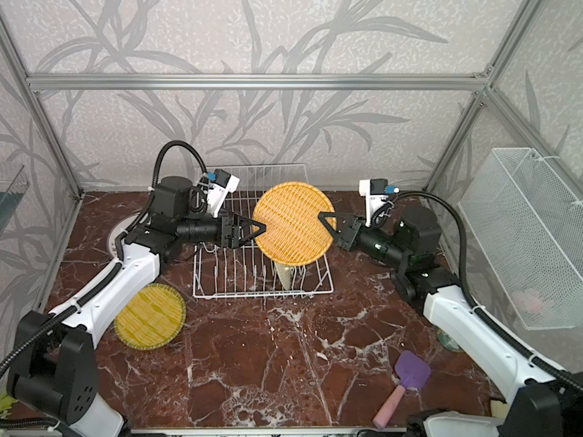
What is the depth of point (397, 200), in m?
0.687
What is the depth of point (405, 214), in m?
0.621
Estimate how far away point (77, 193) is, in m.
1.250
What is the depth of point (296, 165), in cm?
121.7
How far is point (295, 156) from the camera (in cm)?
119.2
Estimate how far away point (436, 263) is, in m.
0.642
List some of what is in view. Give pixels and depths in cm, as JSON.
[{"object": "purple pink spatula", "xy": [411, 371], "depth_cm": 85.6}]
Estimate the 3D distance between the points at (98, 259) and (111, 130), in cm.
38.2
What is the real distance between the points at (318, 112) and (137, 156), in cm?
57.2
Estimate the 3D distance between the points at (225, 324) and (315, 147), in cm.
60.9
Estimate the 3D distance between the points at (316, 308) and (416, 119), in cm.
62.8
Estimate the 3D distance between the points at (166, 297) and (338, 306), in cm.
45.1
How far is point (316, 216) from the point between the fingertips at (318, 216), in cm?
0.6
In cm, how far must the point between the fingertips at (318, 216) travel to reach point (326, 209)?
2.2
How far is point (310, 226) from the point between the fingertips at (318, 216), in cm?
2.8
